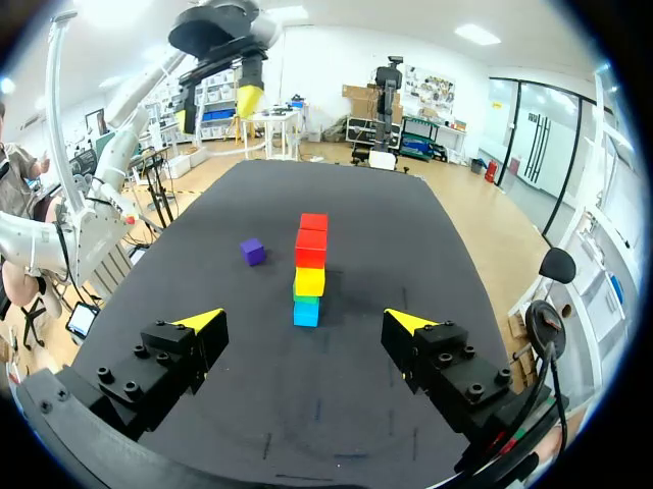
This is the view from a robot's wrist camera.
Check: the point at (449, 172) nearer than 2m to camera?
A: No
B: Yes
A: No

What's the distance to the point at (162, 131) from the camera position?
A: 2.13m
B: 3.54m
A: 2.13m

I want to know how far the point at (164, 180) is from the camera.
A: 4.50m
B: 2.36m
B: 2.36m

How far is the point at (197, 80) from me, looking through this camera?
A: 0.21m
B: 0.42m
A: 0.21m

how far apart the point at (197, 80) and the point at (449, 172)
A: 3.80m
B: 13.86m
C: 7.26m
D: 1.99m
A: 3.80m

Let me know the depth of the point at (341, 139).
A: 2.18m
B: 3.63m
B: 3.63m

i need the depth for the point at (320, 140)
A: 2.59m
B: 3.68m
B: 3.68m

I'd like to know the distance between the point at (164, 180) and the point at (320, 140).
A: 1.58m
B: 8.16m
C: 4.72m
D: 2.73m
D: 2.73m

